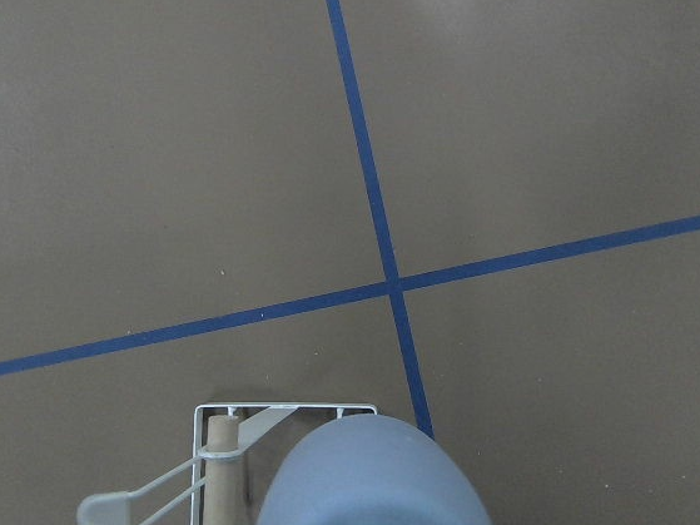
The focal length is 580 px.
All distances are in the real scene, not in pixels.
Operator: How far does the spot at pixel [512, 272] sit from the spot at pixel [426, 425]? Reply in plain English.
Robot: As the crow flies, the spot at pixel [426, 425] to the spot at pixel [512, 272] is 5.0 inches.
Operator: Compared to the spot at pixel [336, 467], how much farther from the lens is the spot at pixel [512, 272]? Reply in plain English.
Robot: The spot at pixel [512, 272] sits deeper in the scene than the spot at pixel [336, 467], by 10.7 inches.
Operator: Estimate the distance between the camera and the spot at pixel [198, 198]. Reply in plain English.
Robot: Measured from the camera, the spot at pixel [198, 198] is 17.8 inches away.
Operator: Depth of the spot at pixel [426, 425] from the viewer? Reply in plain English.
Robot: Along the camera's viewing axis, the spot at pixel [426, 425] is 16.5 inches out.
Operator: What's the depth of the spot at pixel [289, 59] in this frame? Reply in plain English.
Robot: The spot at pixel [289, 59] has a depth from the camera of 18.1 inches.
